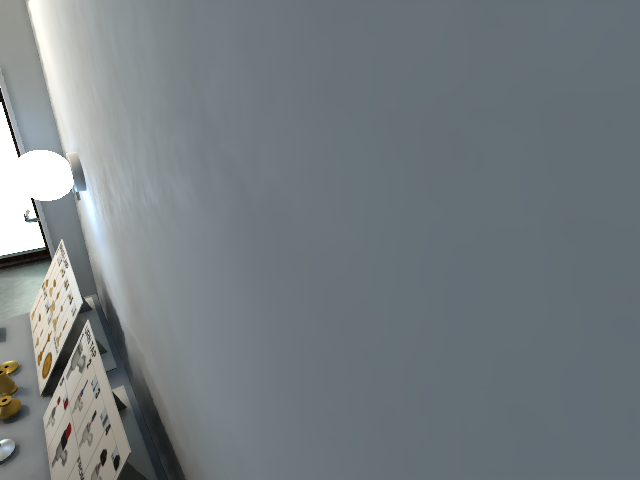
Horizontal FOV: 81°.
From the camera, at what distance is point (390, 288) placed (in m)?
0.14

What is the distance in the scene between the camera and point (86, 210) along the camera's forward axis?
1.13 m

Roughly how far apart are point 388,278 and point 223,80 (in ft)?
0.49

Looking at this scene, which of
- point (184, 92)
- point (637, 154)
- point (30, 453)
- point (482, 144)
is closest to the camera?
point (637, 154)

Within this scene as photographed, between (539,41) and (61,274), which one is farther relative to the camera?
(61,274)

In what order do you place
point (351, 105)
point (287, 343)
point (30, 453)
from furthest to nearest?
point (30, 453) → point (287, 343) → point (351, 105)

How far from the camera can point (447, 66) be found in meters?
0.10

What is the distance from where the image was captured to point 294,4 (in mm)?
147

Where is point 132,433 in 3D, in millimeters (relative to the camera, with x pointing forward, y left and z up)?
(958, 483, -498)

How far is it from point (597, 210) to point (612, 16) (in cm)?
3.9

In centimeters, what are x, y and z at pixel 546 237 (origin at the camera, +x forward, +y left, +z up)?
(9.2, -5.6, 0.1)

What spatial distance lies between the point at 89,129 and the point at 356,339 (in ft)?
2.36

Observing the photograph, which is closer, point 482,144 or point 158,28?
point 482,144

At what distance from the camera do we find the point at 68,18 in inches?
22.96

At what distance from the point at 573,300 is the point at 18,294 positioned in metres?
3.35

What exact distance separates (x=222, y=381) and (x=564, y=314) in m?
0.33

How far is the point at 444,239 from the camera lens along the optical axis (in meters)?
0.12

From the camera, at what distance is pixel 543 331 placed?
9.8 cm

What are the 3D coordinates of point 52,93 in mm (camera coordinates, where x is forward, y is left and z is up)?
(1133, 815, 446)

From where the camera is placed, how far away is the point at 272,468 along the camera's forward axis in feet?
0.98

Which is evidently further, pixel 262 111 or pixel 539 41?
pixel 262 111

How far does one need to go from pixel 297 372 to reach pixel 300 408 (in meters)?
0.03

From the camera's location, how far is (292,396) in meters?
0.23
